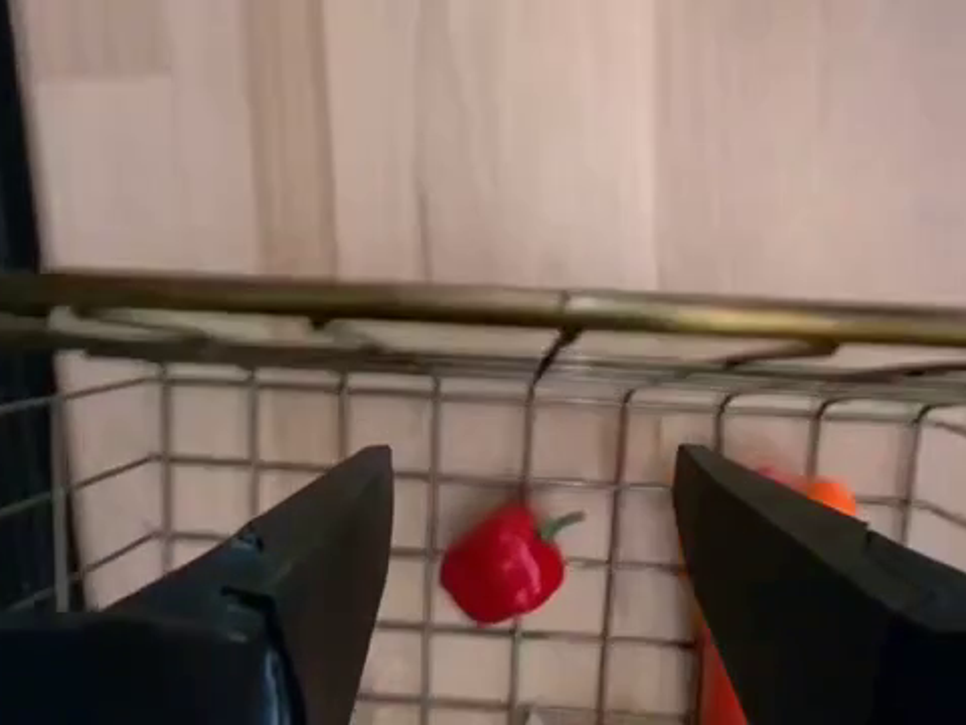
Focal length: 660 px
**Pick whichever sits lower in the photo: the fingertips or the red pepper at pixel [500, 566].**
The red pepper at pixel [500, 566].

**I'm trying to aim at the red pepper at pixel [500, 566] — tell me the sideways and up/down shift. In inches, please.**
Left: 0.2 inches, down: 2.7 inches.

